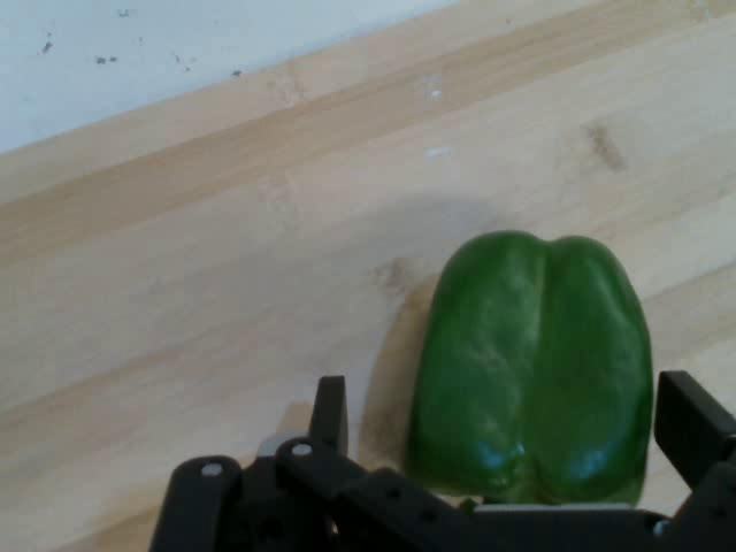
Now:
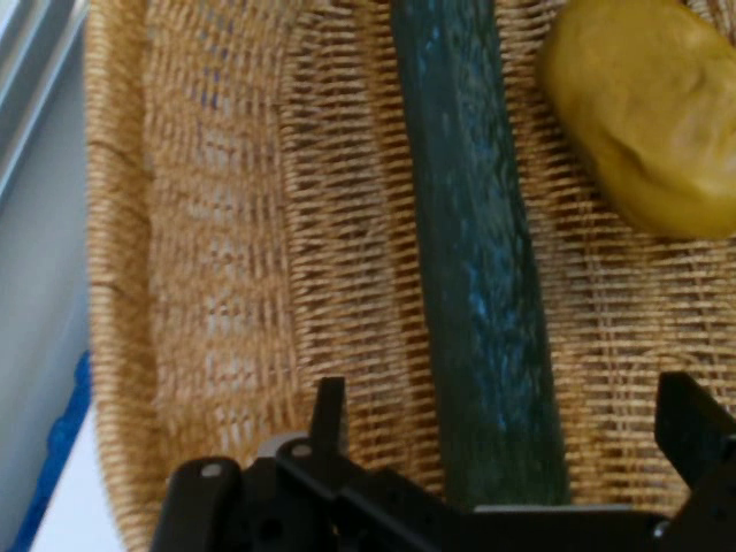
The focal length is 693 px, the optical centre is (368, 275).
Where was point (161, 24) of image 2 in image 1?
out of view
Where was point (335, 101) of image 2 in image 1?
out of view
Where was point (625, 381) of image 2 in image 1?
out of view
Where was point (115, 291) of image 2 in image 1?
out of view
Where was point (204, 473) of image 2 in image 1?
on the gripper
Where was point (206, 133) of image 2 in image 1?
out of view
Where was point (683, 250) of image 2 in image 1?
out of view
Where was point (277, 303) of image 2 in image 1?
out of view
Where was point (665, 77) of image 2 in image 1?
out of view
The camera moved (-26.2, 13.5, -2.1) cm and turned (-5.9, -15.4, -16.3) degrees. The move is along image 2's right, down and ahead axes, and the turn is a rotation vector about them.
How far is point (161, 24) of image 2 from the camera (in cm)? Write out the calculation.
In image 1: out of view, so can't triangulate
Estimated depth: about 24.4 cm
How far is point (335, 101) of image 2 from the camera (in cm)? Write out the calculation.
In image 1: out of view, so can't triangulate
Estimated depth: about 27.3 cm
